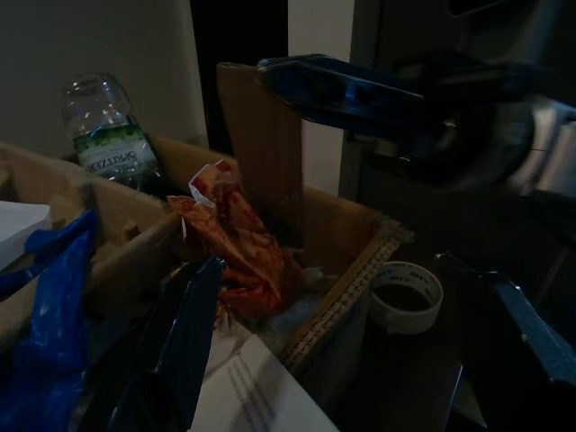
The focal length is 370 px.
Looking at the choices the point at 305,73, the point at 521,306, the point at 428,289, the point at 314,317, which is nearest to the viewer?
the point at 521,306

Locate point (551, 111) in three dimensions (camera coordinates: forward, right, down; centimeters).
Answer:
(17.7, 12.6, -5.0)

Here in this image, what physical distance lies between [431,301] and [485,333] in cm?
34.5

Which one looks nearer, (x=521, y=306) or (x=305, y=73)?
(x=521, y=306)

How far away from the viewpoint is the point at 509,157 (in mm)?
178

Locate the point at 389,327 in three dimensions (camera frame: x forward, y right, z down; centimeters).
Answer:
(37.2, 9.9, 11.5)

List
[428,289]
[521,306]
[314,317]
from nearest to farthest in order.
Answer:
1. [521,306]
2. [314,317]
3. [428,289]

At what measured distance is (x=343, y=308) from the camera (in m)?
0.180

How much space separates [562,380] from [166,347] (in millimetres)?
69

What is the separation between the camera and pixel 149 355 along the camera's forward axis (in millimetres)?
65

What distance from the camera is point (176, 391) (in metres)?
0.068

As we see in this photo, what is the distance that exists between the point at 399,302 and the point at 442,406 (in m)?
0.113

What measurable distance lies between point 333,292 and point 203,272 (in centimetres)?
10.9

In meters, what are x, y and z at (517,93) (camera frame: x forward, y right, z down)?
(0.154, 0.095, -0.051)

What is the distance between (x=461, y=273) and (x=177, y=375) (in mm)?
65

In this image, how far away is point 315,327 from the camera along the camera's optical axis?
17.2 cm

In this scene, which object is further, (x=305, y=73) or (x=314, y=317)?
(x=314, y=317)

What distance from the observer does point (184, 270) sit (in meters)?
0.093

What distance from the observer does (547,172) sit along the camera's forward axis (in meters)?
0.185

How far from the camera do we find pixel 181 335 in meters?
0.072

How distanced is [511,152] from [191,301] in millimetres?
169

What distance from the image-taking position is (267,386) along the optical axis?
0.155 metres
